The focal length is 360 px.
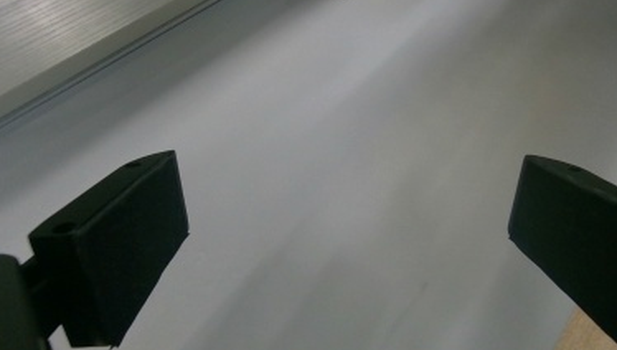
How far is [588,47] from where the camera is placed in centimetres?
19.4

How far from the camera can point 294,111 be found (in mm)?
175

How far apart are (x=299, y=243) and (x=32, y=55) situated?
0.534 feet

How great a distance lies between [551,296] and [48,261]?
0.489 ft

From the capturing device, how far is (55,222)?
67 mm

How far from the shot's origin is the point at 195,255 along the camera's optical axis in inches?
5.39

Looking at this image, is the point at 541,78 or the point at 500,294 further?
the point at 541,78

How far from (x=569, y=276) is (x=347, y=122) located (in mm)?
113

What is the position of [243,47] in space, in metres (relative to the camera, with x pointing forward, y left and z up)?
(0.201, 0.036, 0.071)

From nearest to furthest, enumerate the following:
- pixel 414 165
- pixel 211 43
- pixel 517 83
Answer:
pixel 414 165 → pixel 517 83 → pixel 211 43

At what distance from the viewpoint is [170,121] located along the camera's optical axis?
17.4 cm

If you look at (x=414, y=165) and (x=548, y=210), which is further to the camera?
(x=414, y=165)

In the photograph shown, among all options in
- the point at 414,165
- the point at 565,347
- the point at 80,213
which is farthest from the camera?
the point at 414,165

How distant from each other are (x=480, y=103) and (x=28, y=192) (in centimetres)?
21.0

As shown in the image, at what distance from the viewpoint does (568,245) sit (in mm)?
73

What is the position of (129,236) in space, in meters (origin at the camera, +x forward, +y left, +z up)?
(0.075, 0.037, -0.013)

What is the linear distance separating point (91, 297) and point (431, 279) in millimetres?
107

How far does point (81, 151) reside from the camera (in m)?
0.166

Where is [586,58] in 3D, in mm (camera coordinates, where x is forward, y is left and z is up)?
(189, -152, 64)

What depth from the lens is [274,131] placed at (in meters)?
0.168

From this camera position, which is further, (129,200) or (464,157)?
(464,157)

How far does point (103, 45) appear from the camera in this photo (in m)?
0.186

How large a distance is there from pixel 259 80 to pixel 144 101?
5.8 cm
